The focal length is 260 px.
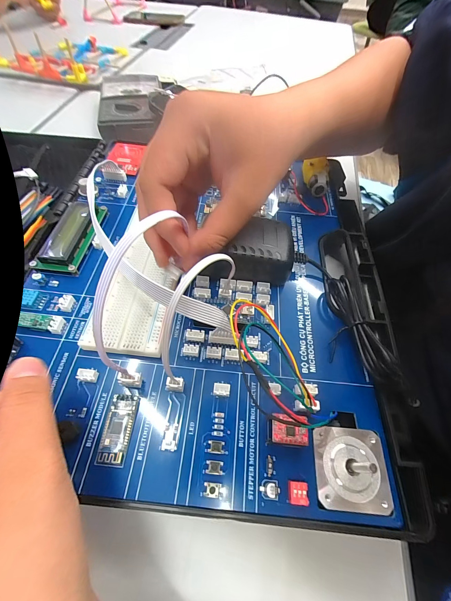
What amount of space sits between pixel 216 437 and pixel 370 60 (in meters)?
0.32

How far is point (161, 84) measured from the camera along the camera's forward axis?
1.393 feet

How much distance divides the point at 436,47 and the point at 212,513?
0.34 metres

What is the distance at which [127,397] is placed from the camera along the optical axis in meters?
0.16

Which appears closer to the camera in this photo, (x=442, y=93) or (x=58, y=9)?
(x=442, y=93)

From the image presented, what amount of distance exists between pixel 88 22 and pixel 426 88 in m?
0.92

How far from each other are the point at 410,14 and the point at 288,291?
5.840 ft

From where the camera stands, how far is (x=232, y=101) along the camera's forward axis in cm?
13.9

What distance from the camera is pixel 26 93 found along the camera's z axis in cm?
46.6

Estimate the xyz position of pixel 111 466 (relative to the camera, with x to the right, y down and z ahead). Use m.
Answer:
(-0.064, 0.093, 0.146)

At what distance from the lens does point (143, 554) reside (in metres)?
0.16

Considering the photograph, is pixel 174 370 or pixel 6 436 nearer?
pixel 6 436

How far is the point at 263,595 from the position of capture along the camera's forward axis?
0.498ft

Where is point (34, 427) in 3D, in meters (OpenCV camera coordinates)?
(-0.077, 0.051, 0.105)

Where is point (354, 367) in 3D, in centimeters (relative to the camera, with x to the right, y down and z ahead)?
(9.3, 4.8, 18.7)

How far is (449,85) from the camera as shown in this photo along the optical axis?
185mm

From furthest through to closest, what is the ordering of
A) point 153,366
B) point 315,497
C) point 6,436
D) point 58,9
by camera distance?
1. point 58,9
2. point 153,366
3. point 315,497
4. point 6,436

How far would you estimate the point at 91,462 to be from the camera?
147 mm

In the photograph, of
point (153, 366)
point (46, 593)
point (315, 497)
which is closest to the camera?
point (46, 593)

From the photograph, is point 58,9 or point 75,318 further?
point 58,9

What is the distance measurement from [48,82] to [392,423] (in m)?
0.71

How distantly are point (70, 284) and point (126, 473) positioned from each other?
0.15 meters

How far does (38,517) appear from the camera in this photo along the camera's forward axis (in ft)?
0.28
